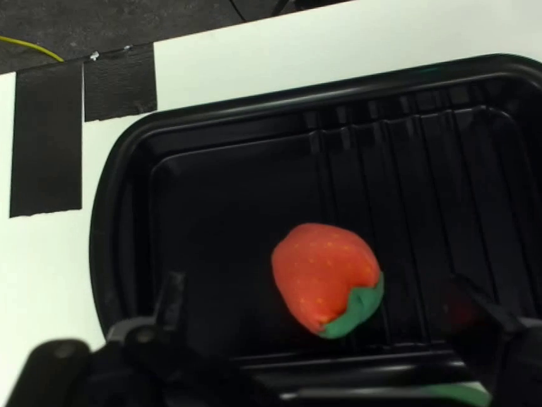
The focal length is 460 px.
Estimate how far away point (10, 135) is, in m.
0.302
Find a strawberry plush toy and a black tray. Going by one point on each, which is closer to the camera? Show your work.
Strawberry plush toy: at (324, 268), depth ≈ 20.2 cm
Black tray: at (225, 203), depth ≈ 26.4 cm
Depths: 20.2 < 26.4
Answer: strawberry plush toy
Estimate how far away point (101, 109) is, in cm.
29.3
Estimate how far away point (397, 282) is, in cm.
23.7
